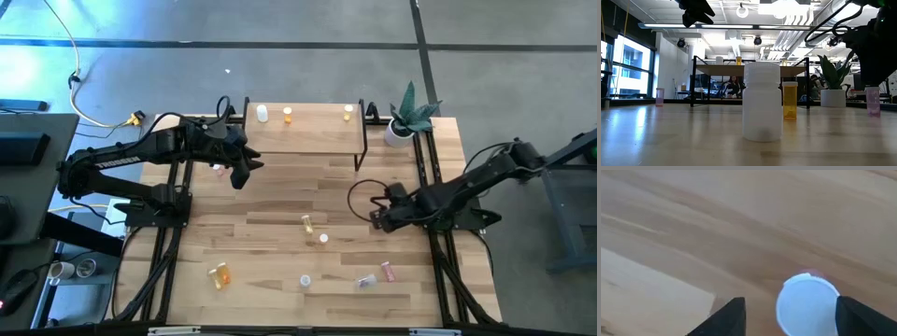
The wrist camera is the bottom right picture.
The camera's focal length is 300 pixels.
- How far left/right must the TCP travel to sit in line with the white-capped bottle at pixel (807, 310) (cm)?
= 0.6 to the right
- How far ahead of the fingertips is the white-capped bottle at pixel (807, 310), measured along the gripper's pointing direction (cm)? Number only.
= 1.1
